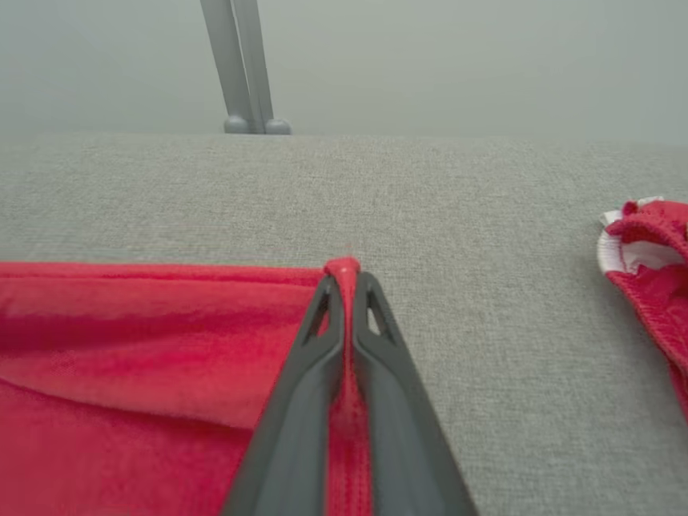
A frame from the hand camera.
point <45, 56> range from camera	56.4cm
distance camera to point <432, 94>	56.3cm
point <494, 251> observed depth	21.5cm
point <469, 133> observed depth	60.0cm
distance camera to point <63, 50>	55.8cm
